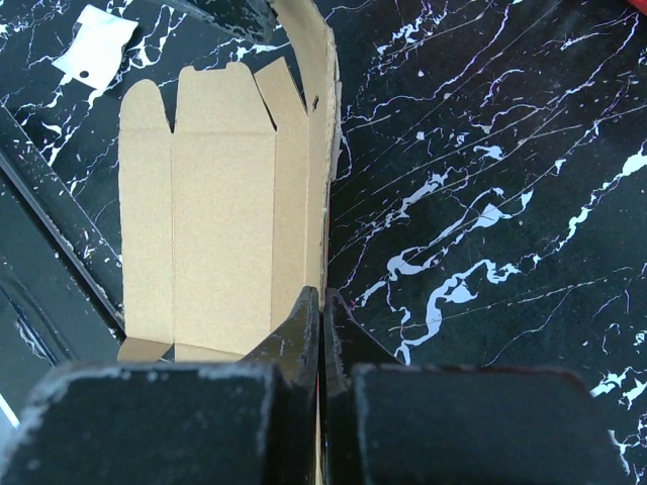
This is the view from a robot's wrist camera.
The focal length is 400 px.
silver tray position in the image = silver tray not visible
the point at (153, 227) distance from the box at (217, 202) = 6 centimetres
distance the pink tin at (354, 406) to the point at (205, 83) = not found
